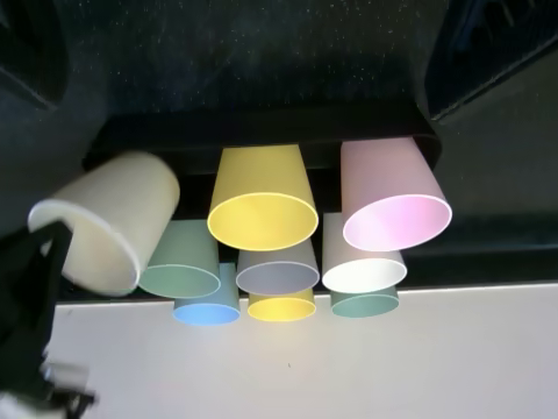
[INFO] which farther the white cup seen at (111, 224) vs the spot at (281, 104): the spot at (281, 104)
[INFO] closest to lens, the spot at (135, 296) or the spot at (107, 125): the spot at (107, 125)
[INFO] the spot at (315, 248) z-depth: 381 mm
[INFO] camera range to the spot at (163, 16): 227 mm
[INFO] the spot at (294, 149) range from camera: 274 mm
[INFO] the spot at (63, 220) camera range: 234 mm
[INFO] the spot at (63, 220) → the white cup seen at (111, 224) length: 39 mm
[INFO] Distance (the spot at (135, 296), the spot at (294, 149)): 322 mm
